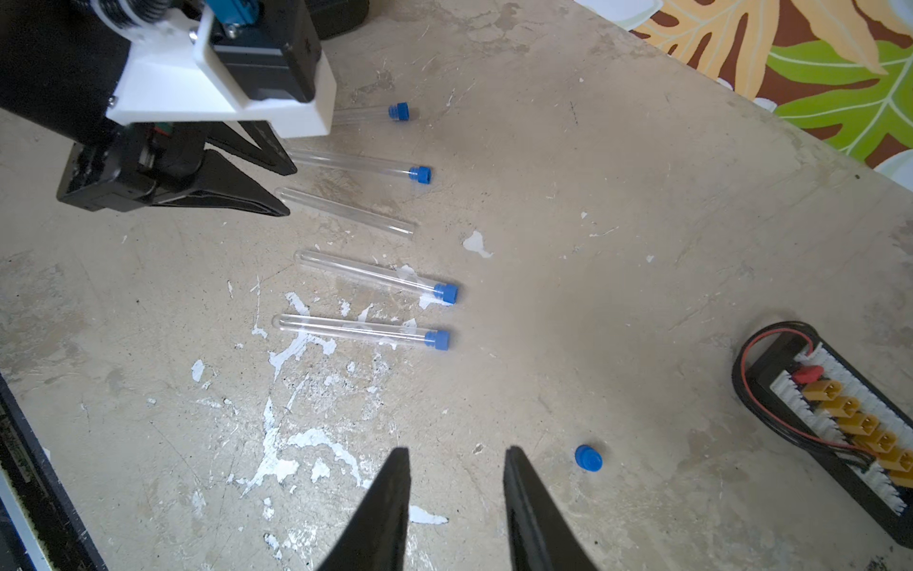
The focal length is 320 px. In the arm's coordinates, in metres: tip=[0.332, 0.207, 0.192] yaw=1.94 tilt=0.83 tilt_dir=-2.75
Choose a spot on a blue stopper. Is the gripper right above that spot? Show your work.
Blue stopper: pixel (587, 458)
Going straight down, the gripper lands at: (460, 435)
Gap right in the picture: about 0.096 m
Gap up in the picture: about -0.015 m
Picture right, in the arm's axes = (cos(yaw), sin(yaw)) = (cos(1.94), sin(1.94)) = (-0.361, 0.933)
Picture up, in the arm's axes = (-sin(yaw), cos(yaw)) = (-0.933, -0.361)
Move = gap right * picture right + gap up * picture up = 0.096 * (-0.361, 0.933) + (-0.015) * (-0.933, -0.361) = (-0.021, 0.095) m
New position = tip + move = (0.332, 0.207) + (-0.021, 0.095) = (0.311, 0.302) m
Distance to move = sqrt((-0.021)^2 + 0.095^2) = 0.097 m
Lined up (within 0.02 m)? 0.097 >= 0.02, so no
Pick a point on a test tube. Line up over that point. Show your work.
Test tube: pixel (318, 326)
Going straight down, the gripper lands at: (460, 435)
Gap right in the picture: about -0.129 m
Gap up in the picture: about 0.084 m
Picture right, in the arm's axes = (cos(yaw), sin(yaw)) = (cos(1.94), sin(1.94)) = (-0.361, 0.933)
Picture up, in the arm's axes = (-sin(yaw), cos(yaw)) = (-0.933, -0.361)
Move = gap right * picture right + gap up * picture up = -0.129 * (-0.361, 0.933) + 0.084 * (-0.933, -0.361) = (-0.032, -0.151) m
New position = tip + move = (0.332, 0.207) + (-0.032, -0.151) = (0.300, 0.056) m
Distance to move = sqrt((-0.032)^2 + (-0.151)^2) = 0.154 m
Lined up before moving (within 0.02 m)? 0.154 >= 0.02, so no
